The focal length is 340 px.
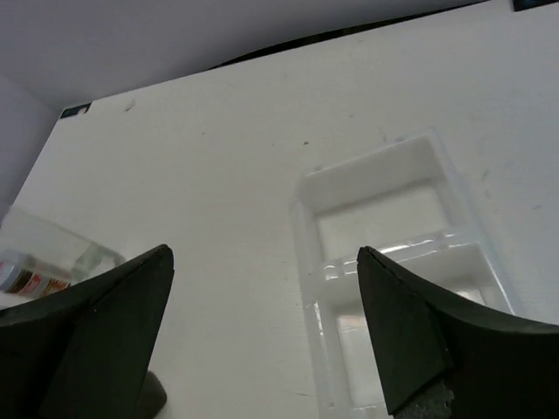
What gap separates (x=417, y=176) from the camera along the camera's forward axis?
0.38 metres

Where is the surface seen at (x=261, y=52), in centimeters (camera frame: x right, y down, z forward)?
(-3.6, -32.1, 67.3)

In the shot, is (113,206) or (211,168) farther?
(113,206)

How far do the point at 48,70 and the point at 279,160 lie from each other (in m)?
0.66

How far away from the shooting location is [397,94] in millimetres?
470

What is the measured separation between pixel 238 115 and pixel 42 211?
473 mm

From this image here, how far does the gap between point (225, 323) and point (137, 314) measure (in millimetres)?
325

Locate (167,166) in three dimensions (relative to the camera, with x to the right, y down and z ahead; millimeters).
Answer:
(-199, -86, 604)

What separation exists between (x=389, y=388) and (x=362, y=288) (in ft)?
0.14

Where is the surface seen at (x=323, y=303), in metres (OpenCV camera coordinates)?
(0.044, 0.089, 0.345)

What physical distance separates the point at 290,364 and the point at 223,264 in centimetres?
16.0

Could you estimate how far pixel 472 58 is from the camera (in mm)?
448

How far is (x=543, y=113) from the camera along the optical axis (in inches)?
14.86

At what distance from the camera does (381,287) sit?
0.381 ft

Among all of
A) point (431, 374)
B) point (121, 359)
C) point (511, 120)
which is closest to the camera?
point (431, 374)

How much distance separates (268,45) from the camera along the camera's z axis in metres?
0.66

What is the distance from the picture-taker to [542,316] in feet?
0.98

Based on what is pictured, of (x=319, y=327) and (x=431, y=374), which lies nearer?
(x=431, y=374)

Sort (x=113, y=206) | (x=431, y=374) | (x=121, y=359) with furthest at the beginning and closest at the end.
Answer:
(x=113, y=206) → (x=121, y=359) → (x=431, y=374)

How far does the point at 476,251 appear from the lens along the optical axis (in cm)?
30.7

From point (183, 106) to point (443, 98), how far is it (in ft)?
1.52

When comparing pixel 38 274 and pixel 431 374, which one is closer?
pixel 431 374

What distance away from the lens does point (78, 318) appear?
3.10 inches
